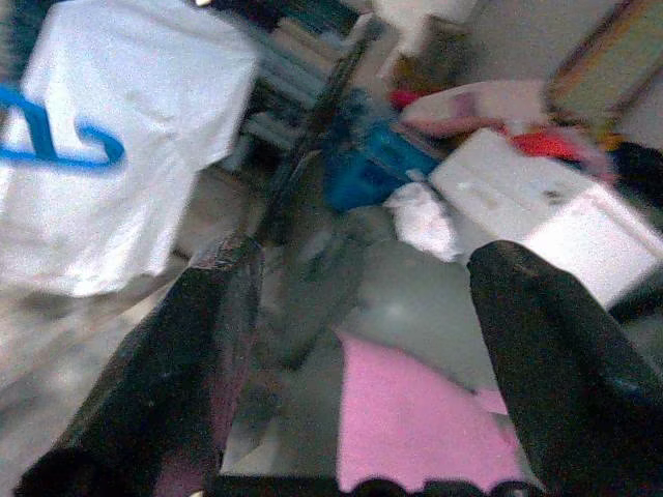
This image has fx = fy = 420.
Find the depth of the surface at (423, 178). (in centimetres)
~108.8 centimetres
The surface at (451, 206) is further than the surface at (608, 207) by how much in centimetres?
~18.7 centimetres
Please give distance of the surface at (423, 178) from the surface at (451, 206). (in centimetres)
~14.8 centimetres
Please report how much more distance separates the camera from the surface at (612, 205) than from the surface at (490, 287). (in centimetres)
~69.0 centimetres
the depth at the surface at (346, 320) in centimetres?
~79.4 centimetres
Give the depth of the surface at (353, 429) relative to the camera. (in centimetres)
~56.9 centimetres
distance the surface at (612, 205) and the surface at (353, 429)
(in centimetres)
~63.8 centimetres
